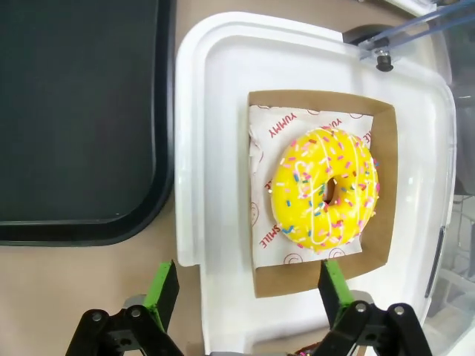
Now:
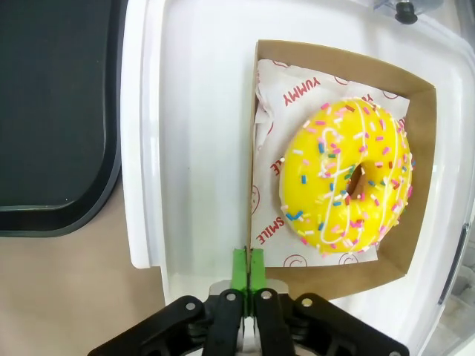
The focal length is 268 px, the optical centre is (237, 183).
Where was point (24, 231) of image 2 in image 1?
[78, 241]
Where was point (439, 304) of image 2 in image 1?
[426, 297]
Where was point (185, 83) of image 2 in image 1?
[219, 123]
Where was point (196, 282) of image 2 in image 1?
[225, 279]
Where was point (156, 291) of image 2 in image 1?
[191, 289]
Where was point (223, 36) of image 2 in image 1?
[246, 86]
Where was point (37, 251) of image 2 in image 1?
[85, 259]
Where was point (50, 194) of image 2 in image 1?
[102, 210]
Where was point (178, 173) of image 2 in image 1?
[214, 192]
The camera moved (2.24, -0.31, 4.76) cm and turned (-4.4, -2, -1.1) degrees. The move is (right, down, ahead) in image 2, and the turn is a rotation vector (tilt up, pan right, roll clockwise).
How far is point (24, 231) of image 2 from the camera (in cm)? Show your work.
In image 1: (78, 241)
Lens distortion: too large to triangulate
Depth ≈ 12.9 cm
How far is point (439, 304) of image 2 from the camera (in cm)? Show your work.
In image 1: (426, 297)
Lens distortion: too large to triangulate
Depth ≈ 21.7 cm
